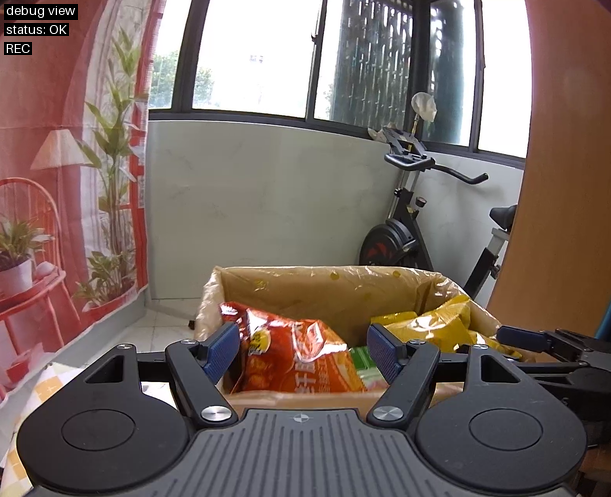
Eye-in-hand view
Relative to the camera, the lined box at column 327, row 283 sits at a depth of 0.33 m.
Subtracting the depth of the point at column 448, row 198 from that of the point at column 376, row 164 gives 0.27 m.
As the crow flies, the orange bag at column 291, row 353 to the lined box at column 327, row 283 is 0.15 m.
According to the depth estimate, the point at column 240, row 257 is 1.61 m from the camera.
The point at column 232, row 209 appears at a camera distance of 1.51 m.
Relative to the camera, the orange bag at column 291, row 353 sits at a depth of 0.20 m.
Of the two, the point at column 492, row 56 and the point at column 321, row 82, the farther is the point at column 321, row 82.
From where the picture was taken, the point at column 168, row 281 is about 1.50 m away.
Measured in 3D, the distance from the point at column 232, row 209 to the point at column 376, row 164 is 0.88 m.
